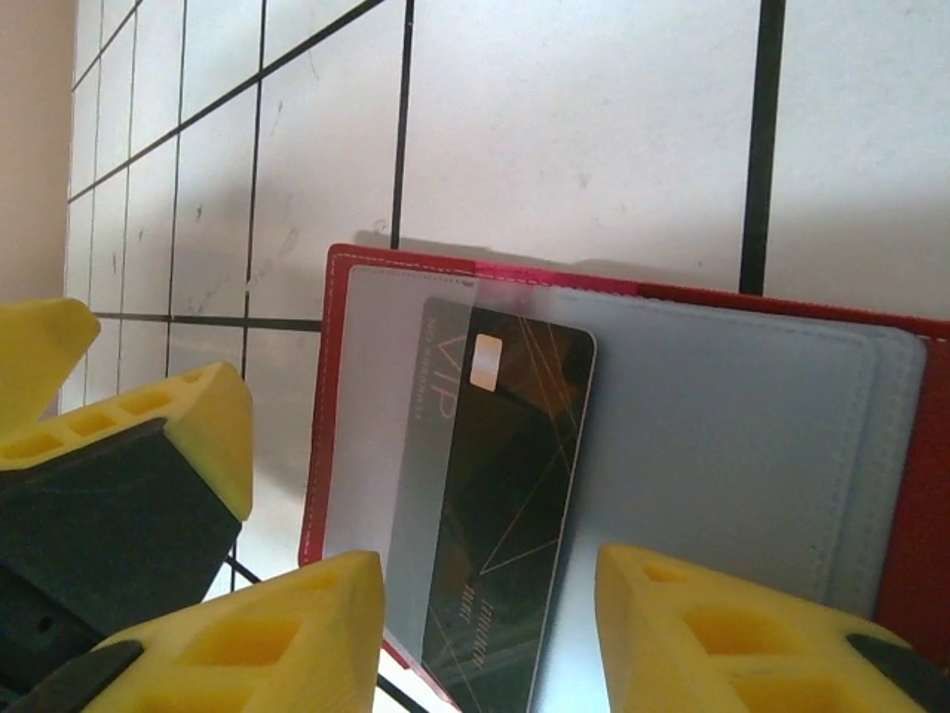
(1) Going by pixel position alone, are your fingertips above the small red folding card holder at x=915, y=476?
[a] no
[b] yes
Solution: a
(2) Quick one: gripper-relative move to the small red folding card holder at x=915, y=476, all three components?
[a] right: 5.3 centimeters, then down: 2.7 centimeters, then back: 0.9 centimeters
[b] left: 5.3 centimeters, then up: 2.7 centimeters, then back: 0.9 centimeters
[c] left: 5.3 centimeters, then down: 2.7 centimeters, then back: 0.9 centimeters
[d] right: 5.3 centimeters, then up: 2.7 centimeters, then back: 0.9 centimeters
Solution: d
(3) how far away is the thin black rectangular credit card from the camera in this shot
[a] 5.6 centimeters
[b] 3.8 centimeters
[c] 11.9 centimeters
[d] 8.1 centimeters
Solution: c
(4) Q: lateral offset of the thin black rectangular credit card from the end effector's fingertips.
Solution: Right: 0.4 centimeters
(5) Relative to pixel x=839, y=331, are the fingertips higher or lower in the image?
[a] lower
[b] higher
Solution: a
